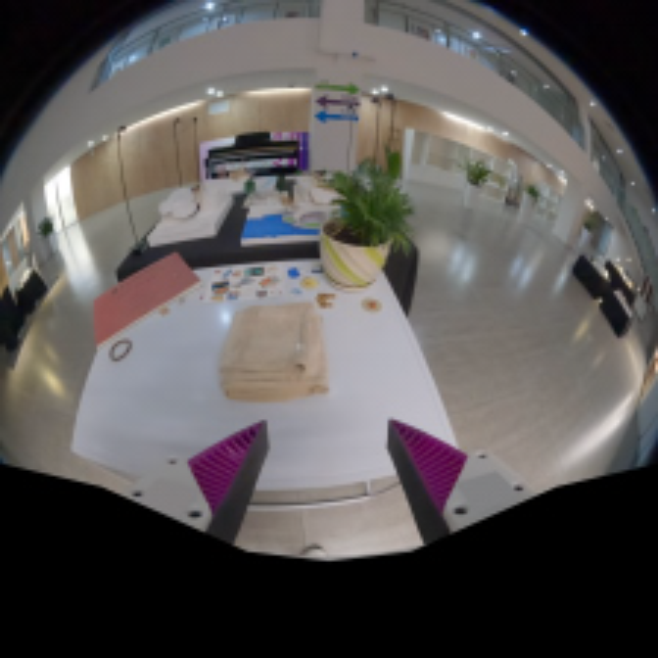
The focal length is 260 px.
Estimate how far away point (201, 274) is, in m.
0.69
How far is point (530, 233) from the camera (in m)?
3.94
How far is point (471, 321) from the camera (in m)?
1.83
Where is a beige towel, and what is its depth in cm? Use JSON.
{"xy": [271, 353], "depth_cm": 48.4}
